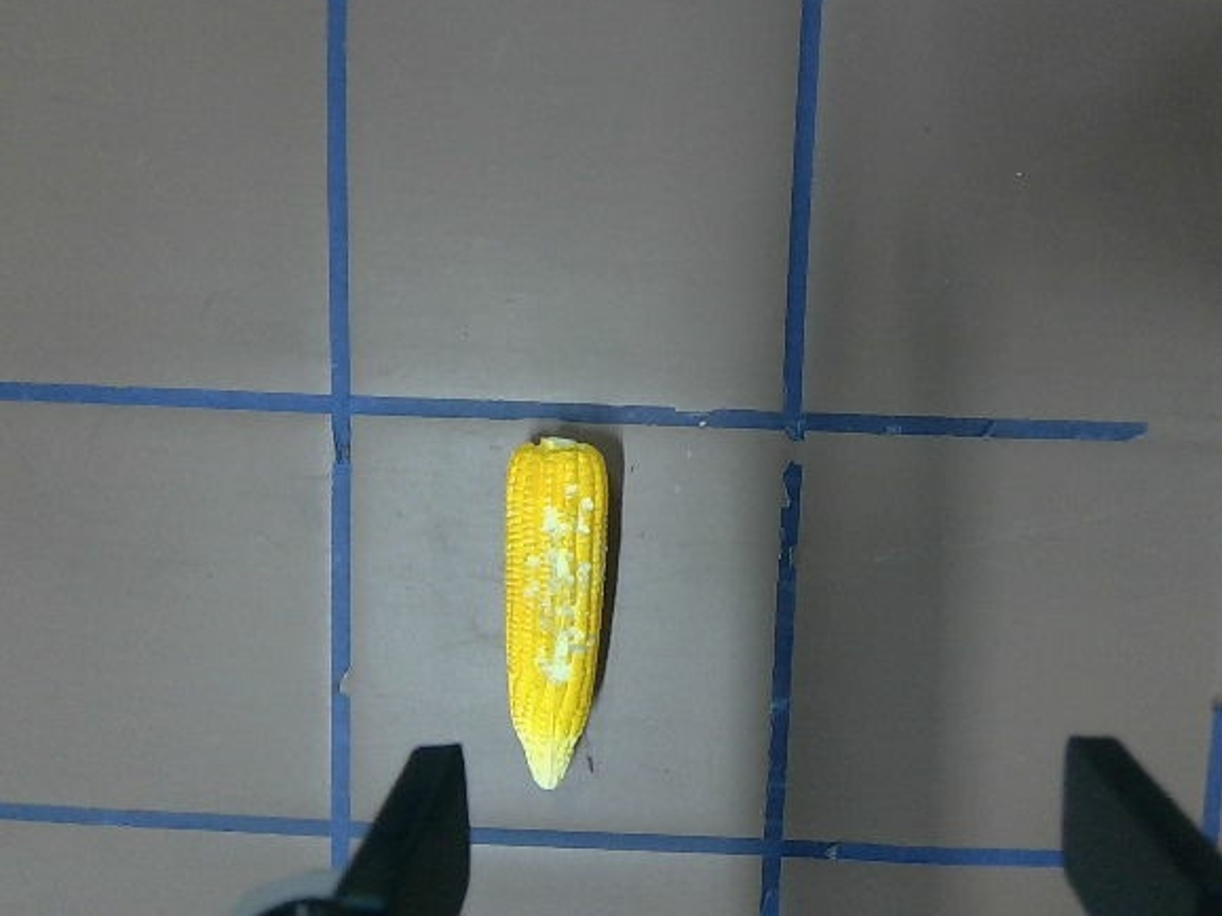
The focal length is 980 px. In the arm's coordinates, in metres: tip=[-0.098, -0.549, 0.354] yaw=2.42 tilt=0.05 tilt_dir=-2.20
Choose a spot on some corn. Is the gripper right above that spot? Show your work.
Corn: pixel (556, 478)
Spot straight below the gripper: (713, 476)
Gap right in the image ~ -0.078 m
Gap up in the image ~ 0.006 m
Image right, in the arm's axes = (cos(yaw), sin(yaw)) = (cos(2.42), sin(2.42)) = (-0.751, 0.661)
Image up, in the arm's axes = (-sin(yaw), cos(yaw)) = (-0.661, -0.751)
Move = gap right * image right + gap up * image up = -0.078 * (-0.751, 0.661) + 0.006 * (-0.661, -0.751) = (0.055, -0.056) m
Goal = tip + move = (-0.098, -0.549) + (0.055, -0.056) = (-0.043, -0.605) m
Distance to move = sqrt(0.055**2 + (-0.056)**2) = 0.078 m
Lined up (within 0.02 m)? 0.078 >= 0.02, so no
